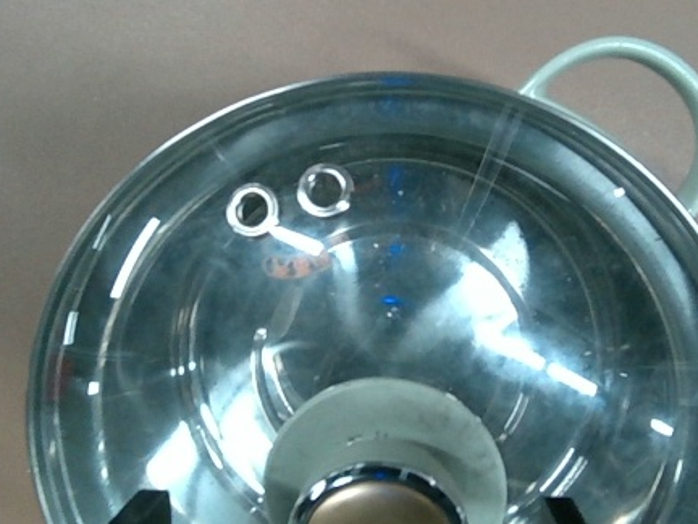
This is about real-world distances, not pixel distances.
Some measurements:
range point (626, 172) to point (603, 50)	0.049 meters
distance camera to point (603, 50)	0.205 meters
depth to point (96, 482)	0.221 meters
additional distance point (5, 12) beyond point (290, 201)	0.111 meters
camera depth of point (99, 418)	0.220 meters
viewer distance to point (37, 354)	0.205 meters
point (290, 201) / point (37, 354) distance	0.094 meters
